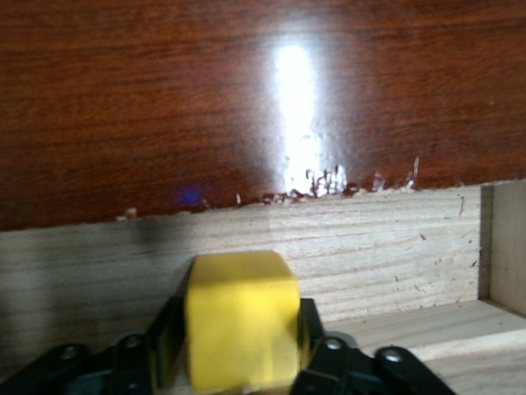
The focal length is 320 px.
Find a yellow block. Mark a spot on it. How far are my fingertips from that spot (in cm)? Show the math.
Where the fingertips would meet: pixel (244, 314), depth ~ 16.4 cm
Yellow block: pixel (242, 312), depth ~ 13.8 cm
Ahead = object depth - fingertip depth = 13.8 - 16.4 = -2.6 cm
Right of the fingertips ~ 0.1 cm
Down from the fingertips ~ -1.1 cm
Total distance = sqrt(ahead**2 + right**2 + down**2) = sqrt((-2.6)**2 + 0.1**2 + (-1.1)**2) = 2.8 cm
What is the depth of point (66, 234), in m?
0.165
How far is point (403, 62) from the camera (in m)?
0.102
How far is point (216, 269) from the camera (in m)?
0.158
